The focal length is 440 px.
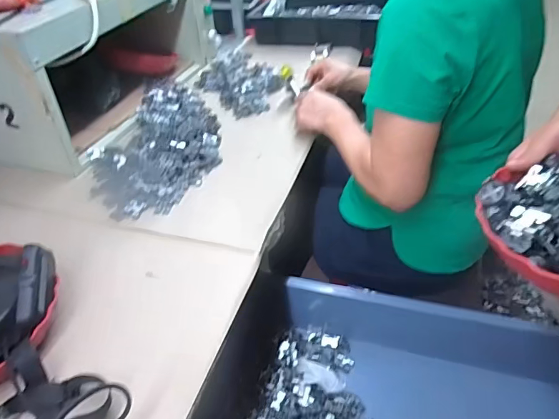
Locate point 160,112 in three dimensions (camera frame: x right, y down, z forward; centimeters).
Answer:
(-27.6, -22.4, 99.4)

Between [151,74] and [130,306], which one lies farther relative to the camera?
[151,74]

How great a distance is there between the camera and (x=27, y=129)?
0.830m

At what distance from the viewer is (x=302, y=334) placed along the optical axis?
841mm

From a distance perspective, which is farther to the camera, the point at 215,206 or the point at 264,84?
the point at 264,84

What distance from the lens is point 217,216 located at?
74.0cm

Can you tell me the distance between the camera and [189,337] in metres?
0.560

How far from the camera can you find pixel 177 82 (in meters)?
1.128

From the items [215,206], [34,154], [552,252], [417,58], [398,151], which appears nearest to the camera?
[552,252]

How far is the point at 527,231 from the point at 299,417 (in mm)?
458

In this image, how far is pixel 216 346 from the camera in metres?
0.536

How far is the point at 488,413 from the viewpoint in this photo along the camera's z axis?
806mm

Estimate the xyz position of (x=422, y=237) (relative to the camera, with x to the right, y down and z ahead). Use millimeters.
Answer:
(239, 47, 750)

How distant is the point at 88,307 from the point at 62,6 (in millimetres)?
557

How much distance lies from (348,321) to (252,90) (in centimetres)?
59.5

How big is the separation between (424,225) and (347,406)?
0.325 metres

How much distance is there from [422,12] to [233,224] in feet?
1.338

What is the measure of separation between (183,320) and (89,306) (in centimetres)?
13.3

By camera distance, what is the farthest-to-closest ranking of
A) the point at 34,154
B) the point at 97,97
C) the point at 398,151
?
the point at 97,97
the point at 34,154
the point at 398,151

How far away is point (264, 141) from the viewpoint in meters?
0.902

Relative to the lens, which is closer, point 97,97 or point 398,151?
point 398,151

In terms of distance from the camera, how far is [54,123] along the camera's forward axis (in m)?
0.782

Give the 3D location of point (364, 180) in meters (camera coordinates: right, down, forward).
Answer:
(0.135, -0.046, 0.706)
